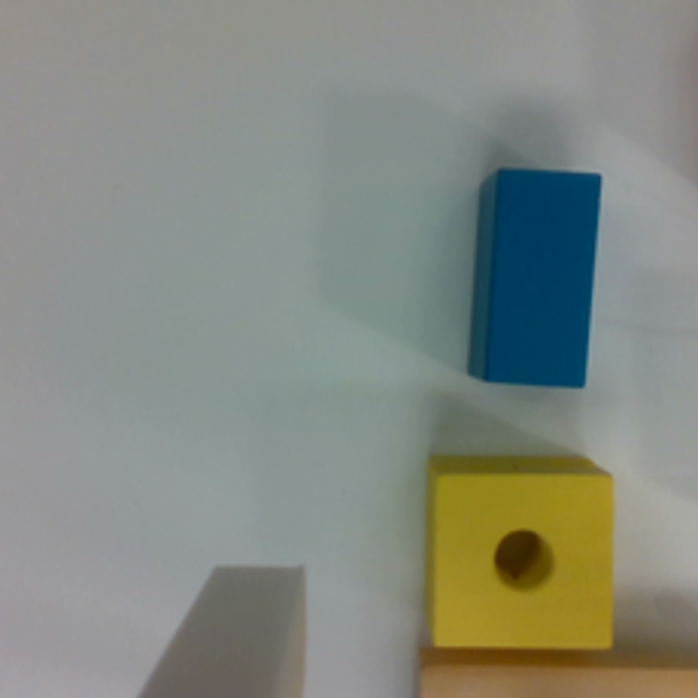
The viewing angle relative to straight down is 3°.
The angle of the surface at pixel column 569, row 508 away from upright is 88°.
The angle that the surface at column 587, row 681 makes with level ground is 0°.
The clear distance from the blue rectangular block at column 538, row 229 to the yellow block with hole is 0.02 meters.
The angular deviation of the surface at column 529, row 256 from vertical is 88°.
